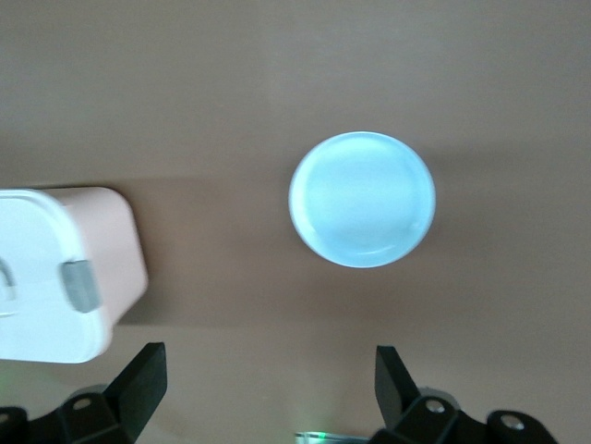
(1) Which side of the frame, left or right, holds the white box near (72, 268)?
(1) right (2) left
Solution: (2) left
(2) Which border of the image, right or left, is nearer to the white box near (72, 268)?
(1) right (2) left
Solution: (2) left
